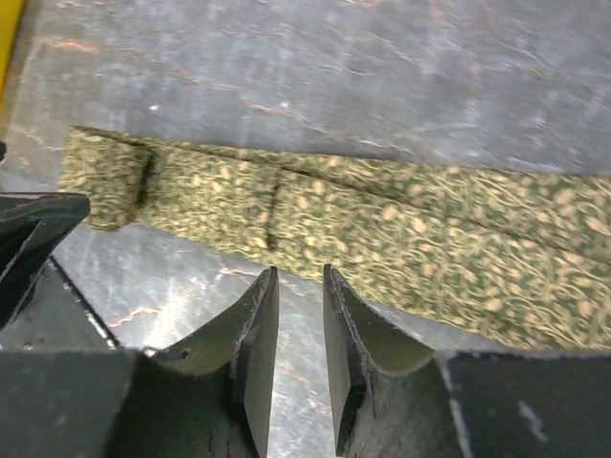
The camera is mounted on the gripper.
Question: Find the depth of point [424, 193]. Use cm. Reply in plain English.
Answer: It's 18.8 cm away.

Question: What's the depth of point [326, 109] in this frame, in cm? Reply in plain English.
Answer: 21.5 cm or so.

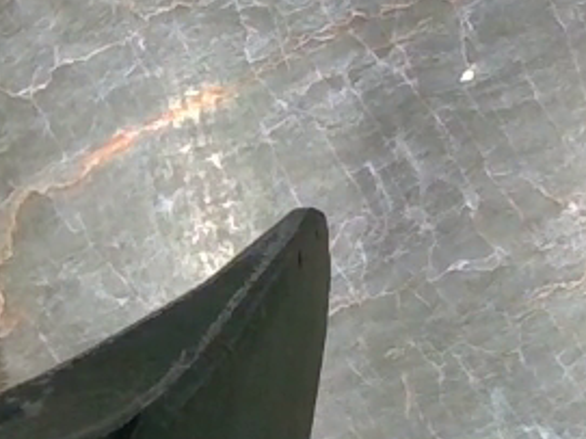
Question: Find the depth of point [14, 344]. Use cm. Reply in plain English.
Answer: It's 33.3 cm away.

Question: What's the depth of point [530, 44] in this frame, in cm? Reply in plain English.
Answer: 30.7 cm or so.

